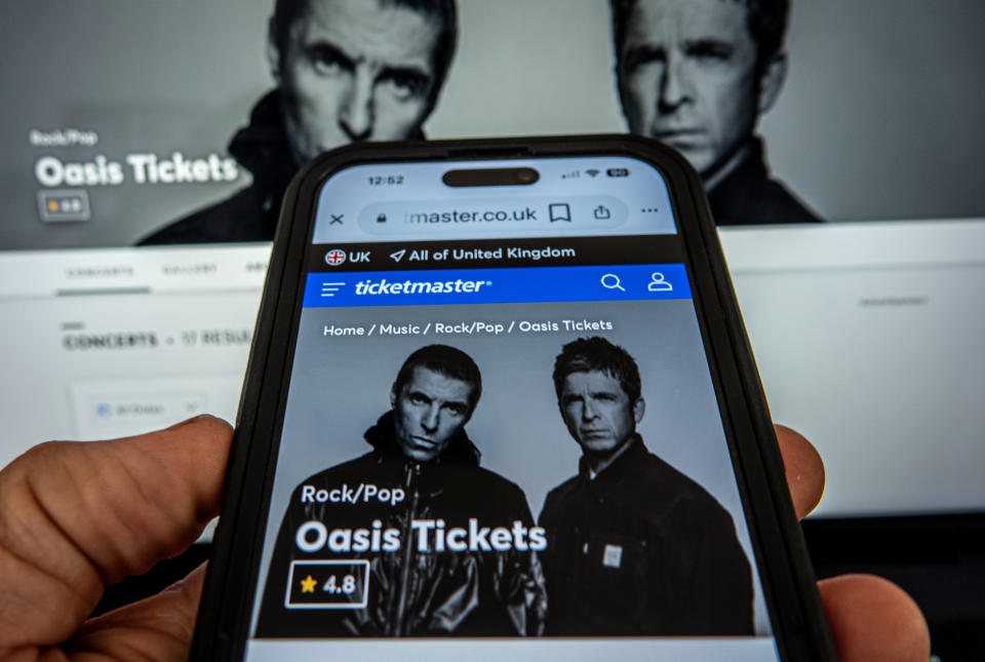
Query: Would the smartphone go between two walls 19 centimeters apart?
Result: Yep.
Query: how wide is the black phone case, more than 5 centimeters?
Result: Yep.
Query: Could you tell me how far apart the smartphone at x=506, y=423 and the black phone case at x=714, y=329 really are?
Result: Approximately 3.6 centimeters.
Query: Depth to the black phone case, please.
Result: Approximately 11.4 centimeters.
